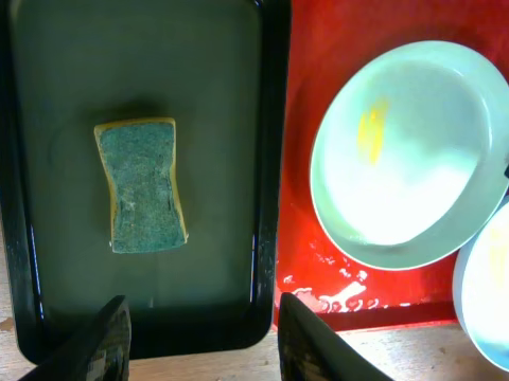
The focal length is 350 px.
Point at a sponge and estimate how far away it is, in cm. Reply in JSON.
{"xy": [136, 142], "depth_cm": 23.3}
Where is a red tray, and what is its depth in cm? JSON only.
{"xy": [362, 296], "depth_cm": 32.3}
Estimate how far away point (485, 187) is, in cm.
30.4
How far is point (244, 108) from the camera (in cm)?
26.4
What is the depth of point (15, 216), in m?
0.237
